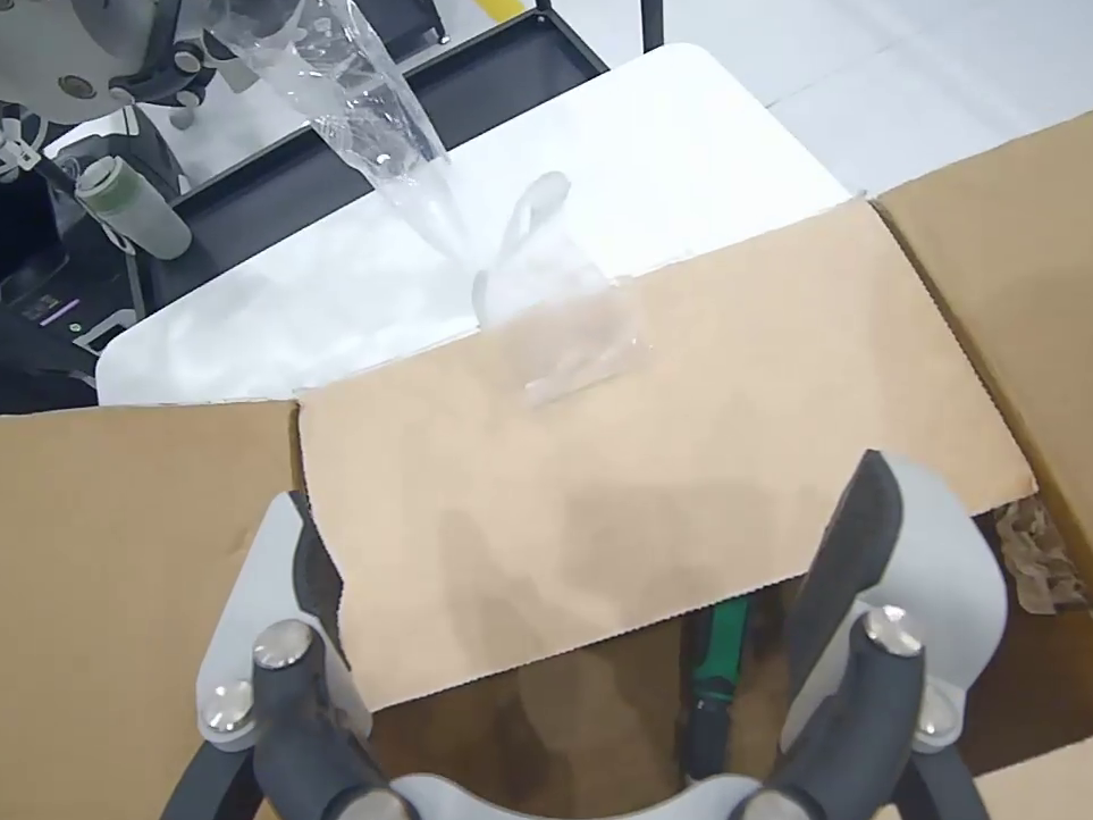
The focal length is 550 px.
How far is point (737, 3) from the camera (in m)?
1.353
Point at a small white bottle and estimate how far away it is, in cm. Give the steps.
Location: (115, 192)
Endpoints: (115, 232), (154, 187)
Apparent size = sqrt((154 - 115)^2 + (232 - 187)^2) = 60 px
Real size ≈ 8.0 cm
Distance from the camera = focal length * real size / apparent size = 550 * 8.0 / 60 = 73.3 cm
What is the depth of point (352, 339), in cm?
42.3
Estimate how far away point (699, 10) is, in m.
1.363
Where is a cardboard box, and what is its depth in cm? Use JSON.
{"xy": [65, 559], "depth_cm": 16.8}
